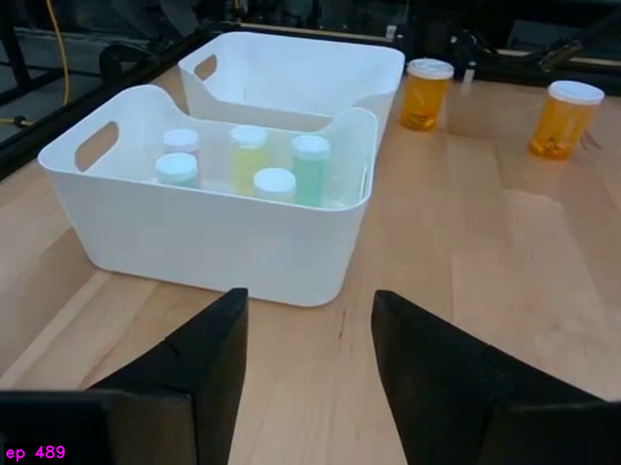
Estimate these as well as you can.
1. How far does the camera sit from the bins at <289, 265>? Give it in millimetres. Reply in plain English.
Depth: 244mm.
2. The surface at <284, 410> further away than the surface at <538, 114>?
No
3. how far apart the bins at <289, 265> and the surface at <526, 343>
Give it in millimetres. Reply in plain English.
Looks like 148mm.
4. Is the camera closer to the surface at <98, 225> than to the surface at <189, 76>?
Yes
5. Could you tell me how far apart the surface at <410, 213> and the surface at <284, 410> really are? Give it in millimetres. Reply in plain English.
It comes to 203mm.
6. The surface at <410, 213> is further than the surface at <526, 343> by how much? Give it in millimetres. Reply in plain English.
I'd say 97mm.
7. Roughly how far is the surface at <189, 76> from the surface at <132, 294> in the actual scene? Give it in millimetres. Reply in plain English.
Estimated: 212mm.
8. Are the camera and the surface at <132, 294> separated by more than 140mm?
Yes
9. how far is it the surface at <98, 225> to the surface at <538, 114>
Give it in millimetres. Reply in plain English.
Roughly 523mm.
